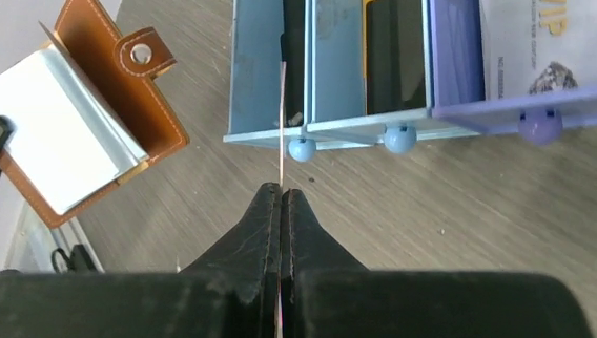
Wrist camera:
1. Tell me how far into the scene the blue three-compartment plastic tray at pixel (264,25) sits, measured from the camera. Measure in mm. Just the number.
338
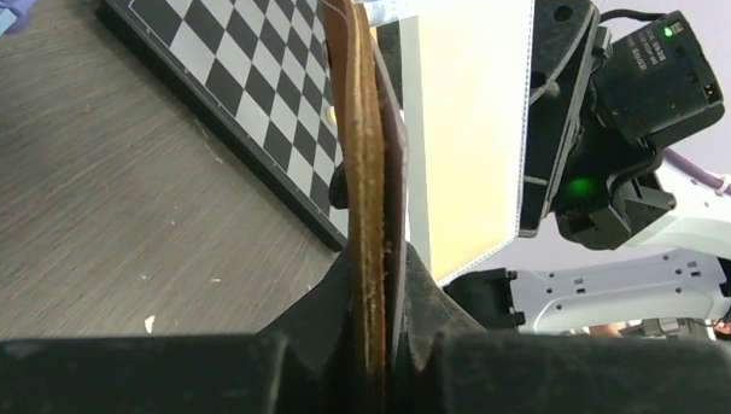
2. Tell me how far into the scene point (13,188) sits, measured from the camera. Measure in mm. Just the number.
255
